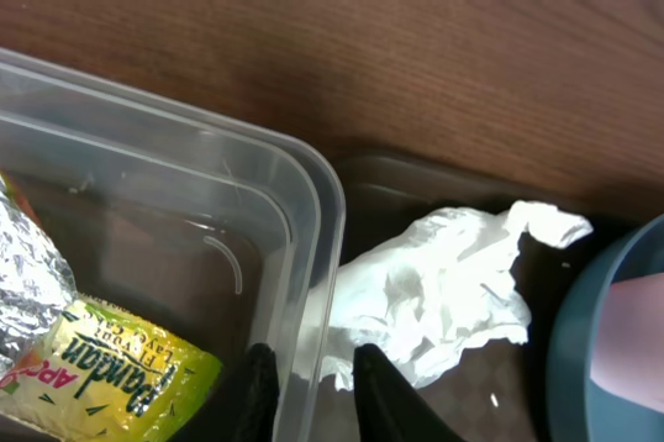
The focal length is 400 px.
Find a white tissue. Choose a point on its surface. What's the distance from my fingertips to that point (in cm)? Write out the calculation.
Where the fingertips would meet: at (307, 364), depth: about 9.5 cm
White tissue: at (427, 300), depth: about 18.0 cm
Ahead = object depth - fingertip depth = 18.0 - 9.5 = 8.5 cm
Right of the fingertips: about 5.3 cm
Down from the fingertips: about 0.1 cm
Straight-line distance = sqrt(ahead^2 + right^2 + down^2) = sqrt(8.5^2 + 5.3^2 + 0.1^2) = 10.0 cm
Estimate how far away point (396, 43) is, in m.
0.24
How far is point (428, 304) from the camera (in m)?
0.18
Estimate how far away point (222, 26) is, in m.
0.22
